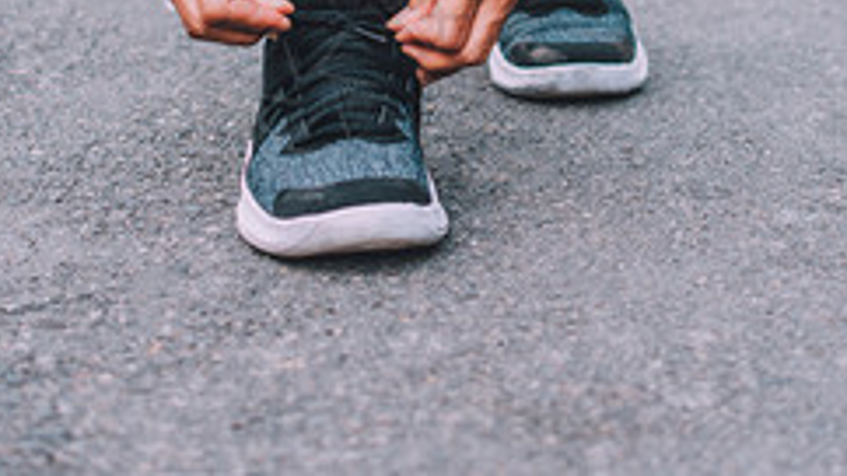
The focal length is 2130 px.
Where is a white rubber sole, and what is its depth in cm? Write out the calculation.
Location: (341, 225)
Edges: (236, 225), (446, 225)
Span in the image = 446 - 236 = 210 px
True span ≈ 10.6 cm
Depth = focal length * true span / span in the image = 2130 * 10.6 / 210 = 107.5 cm
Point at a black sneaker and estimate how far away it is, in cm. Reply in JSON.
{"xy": [337, 127], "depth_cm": 112.3}
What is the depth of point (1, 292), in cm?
104.8
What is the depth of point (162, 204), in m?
1.144
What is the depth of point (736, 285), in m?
1.060
